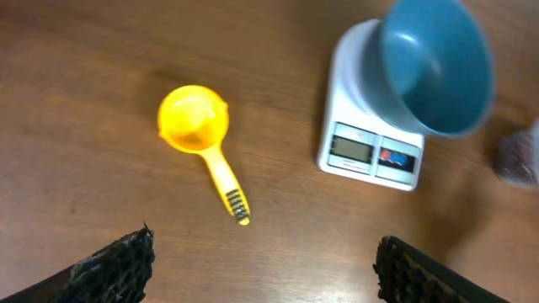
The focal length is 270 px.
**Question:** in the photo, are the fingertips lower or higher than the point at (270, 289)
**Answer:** higher

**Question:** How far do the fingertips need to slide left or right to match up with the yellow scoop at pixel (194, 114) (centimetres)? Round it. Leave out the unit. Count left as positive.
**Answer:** 8

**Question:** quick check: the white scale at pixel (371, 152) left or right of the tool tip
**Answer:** right

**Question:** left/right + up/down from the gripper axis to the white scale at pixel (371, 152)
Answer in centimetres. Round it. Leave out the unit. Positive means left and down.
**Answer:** (-13, 8)

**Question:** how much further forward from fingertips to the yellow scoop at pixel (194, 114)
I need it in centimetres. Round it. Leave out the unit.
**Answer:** 20

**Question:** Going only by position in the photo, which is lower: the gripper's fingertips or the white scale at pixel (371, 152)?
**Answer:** the gripper's fingertips

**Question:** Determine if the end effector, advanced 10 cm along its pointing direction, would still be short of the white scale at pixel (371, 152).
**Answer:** yes

